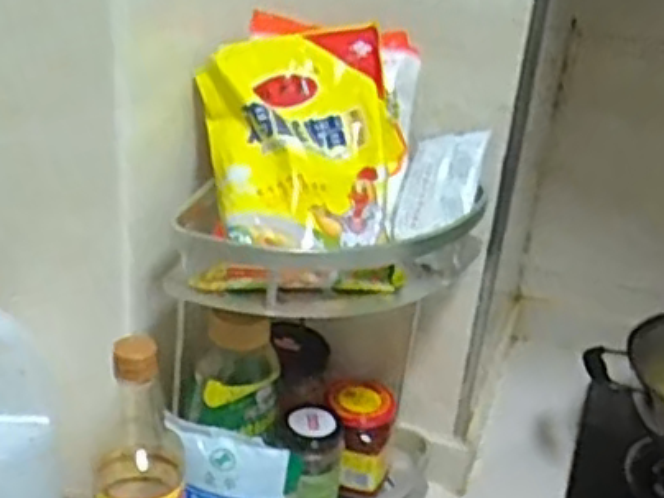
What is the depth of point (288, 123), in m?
0.746
